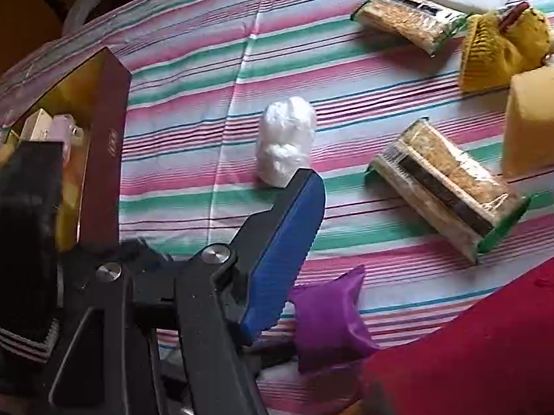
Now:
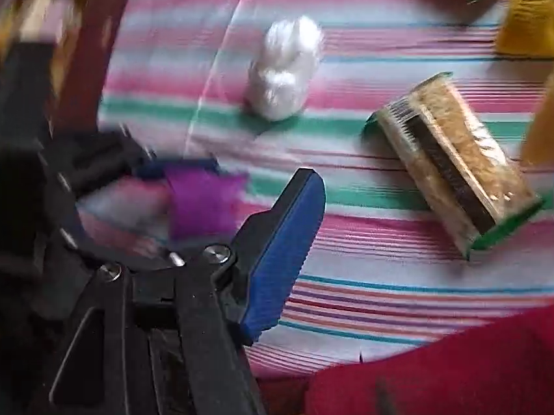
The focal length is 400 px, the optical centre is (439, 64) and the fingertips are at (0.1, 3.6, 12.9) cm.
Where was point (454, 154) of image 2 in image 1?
[445, 179]
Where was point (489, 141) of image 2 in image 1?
[472, 163]
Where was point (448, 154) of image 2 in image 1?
[440, 180]
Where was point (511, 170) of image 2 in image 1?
[496, 182]
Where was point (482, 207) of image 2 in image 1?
[477, 215]
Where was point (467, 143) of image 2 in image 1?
[454, 168]
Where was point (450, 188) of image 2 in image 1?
[448, 206]
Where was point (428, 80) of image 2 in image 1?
[411, 126]
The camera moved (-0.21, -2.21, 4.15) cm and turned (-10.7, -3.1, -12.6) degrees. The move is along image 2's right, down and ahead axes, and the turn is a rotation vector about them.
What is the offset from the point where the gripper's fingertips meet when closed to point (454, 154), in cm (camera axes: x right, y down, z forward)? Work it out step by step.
In image 1: (445, 179)
Lens distortion: small
Corrected for the turn = (445, 179) rotated by (10.7, 3.1, 12.6) degrees = (450, 103)
Disparity in y = 103 - 154 = -51 px
Pixels from centre = 103 - 64 = 39 px
Depth = (focal length × move down - pixels from centre × move ahead) / disparity = (400 × (-2.21) - 39 × 4.15) / (-51) = (-884 - 161.85) / (-51) = -1045.85 / (-51) = 20.5 cm
Right of the camera = (x - centre x) × depth / focal length = (454 - 439) × 20.5 / 400 = 0.8 cm
Down from the camera = (y - centre y) × depth / focal length = (154 - 64) × 20.5 / 400 = 4.6 cm
From the fingertips = (right, down, depth) - fingertips = (0.8, 4.6, 20.5) - (0.1, 3.6, 12.9) = (0.7, 1.0, 7.6) cm
Between the fingers? no
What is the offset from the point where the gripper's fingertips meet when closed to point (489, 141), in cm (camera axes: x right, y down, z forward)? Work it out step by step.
In image 1: (472, 163)
Lens distortion: small
Corrected for the turn = (472, 163) rotated by (10.7, 3.1, 12.6) degrees = (479, 94)
Disparity in y = 94 - 141 = -47 px
Pixels from centre = 94 - 64 = 30 px
Depth = (focal length × move down - pixels from centre × move ahead) / disparity = (400 × (-2.21) - 30 × 4.15) / (-47) = (-884 - 124.5) / (-47) = -1008.5 / (-47) = 21.5 cm
Right of the camera = (x - centre x) × depth / focal length = (489 - 439) × 21.5 / 400 = 2.7 cm
Down from the camera = (y - centre y) × depth / focal length = (141 - 64) × 21.5 / 400 = 4.1 cm
From the fingertips = (right, down, depth) - fingertips = (2.7, 4.1, 21.5) - (0.1, 3.6, 12.9) = (2.6, 0.5, 8.6) cm
Between the fingers? no
